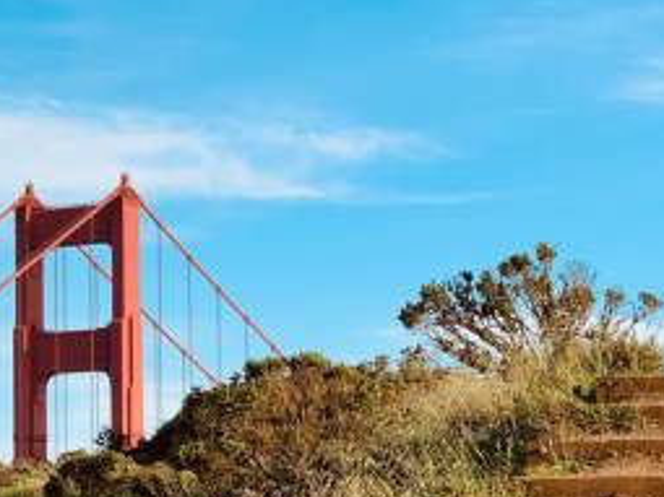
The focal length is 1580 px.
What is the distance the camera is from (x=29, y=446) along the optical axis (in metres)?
26.0

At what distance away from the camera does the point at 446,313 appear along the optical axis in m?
17.7

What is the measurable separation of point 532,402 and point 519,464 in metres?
0.92

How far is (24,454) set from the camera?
25.8m

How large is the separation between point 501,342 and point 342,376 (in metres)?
4.40

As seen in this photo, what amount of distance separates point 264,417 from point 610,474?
13.9ft

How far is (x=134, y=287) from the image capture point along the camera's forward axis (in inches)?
1049

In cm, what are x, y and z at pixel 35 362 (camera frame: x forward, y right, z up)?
(2695, -505, -195)

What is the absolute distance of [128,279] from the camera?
26609 mm

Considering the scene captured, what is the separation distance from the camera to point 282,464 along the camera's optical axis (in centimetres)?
966

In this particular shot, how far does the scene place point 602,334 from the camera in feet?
36.2

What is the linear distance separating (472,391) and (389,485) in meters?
2.07

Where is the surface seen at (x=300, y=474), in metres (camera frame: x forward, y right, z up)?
(8.75, -0.17, -1.26)

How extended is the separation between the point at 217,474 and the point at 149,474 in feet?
2.84

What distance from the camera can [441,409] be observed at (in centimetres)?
969

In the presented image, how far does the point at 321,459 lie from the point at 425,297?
867 cm

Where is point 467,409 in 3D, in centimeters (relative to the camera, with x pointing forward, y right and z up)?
(966, 83, -99)

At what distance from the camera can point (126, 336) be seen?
25403 mm
